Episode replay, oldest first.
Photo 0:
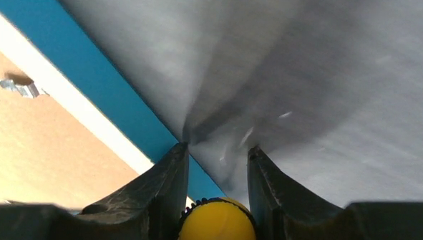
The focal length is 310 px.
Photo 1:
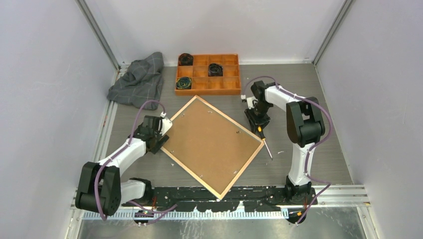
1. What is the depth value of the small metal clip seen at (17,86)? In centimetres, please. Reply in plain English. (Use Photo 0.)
It's 13.7 cm away.
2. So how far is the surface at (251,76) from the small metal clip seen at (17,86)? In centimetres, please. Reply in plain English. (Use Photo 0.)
~10.2 cm
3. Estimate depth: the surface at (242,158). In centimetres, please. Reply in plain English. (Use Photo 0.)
Around 15.3 cm.
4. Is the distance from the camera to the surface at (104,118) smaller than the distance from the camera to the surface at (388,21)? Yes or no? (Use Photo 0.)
No
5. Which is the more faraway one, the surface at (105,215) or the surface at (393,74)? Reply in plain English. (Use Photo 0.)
The surface at (393,74) is farther.
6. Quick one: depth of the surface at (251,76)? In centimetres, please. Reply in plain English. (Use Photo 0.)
Close to 11.0 cm.
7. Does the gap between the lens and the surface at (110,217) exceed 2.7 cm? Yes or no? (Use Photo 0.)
Yes
